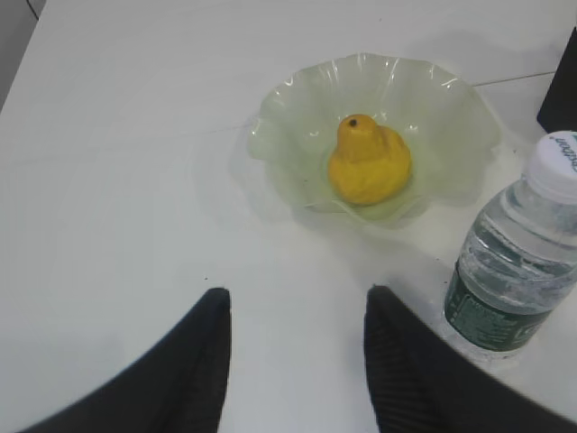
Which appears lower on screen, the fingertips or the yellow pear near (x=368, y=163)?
The fingertips
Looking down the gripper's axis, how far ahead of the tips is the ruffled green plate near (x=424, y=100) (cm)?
35.6 centimeters
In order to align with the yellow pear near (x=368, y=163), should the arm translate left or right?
Right
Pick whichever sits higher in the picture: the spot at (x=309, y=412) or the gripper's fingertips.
The gripper's fingertips
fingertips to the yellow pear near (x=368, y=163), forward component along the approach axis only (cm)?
25.4 centimeters
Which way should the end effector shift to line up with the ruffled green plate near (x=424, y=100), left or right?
Right
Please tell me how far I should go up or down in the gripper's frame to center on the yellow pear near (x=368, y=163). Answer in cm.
Down by 2.9 centimeters
